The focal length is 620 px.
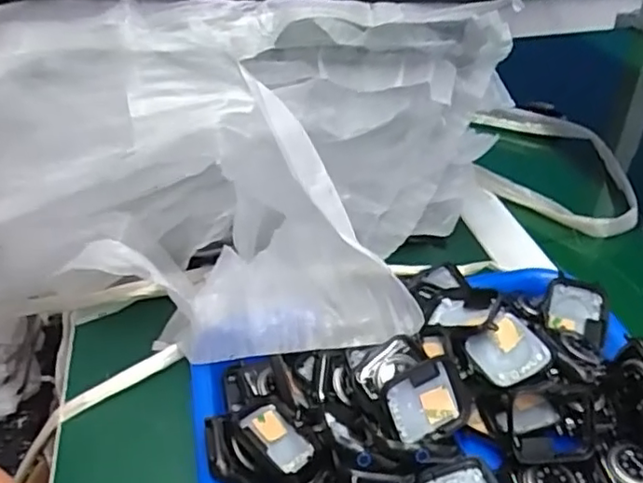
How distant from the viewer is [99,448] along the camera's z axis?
0.361 metres

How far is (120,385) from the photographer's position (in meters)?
0.370

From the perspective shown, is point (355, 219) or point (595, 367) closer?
point (595, 367)

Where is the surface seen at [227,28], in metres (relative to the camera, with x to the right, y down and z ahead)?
(-0.049, -0.111, 0.325)

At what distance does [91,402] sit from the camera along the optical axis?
0.365 meters

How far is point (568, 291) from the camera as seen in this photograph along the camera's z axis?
0.365 m

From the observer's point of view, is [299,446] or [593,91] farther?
[593,91]

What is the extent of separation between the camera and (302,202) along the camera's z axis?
1.244 feet

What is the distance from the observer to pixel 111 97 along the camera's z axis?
0.335m

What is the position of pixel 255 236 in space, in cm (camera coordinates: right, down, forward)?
(-4.2, -0.3, 40.2)

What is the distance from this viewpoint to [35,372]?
3.392 feet

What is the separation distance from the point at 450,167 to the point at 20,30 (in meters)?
0.283

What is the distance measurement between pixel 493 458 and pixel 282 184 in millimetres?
188

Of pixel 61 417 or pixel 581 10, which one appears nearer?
pixel 61 417

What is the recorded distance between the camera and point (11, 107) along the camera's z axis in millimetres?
356

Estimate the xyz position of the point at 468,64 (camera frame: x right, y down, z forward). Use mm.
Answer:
(91, -110, 388)

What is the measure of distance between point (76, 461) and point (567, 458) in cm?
26.9

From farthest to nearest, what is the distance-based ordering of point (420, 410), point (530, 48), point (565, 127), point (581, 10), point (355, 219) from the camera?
1. point (581, 10)
2. point (530, 48)
3. point (565, 127)
4. point (355, 219)
5. point (420, 410)

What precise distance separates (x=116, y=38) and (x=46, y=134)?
72mm

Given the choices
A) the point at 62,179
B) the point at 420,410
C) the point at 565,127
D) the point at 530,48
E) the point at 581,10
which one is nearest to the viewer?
the point at 420,410

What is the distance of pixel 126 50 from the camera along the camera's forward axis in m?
0.333

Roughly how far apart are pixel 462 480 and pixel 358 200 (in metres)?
0.199

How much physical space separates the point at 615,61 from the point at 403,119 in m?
0.651
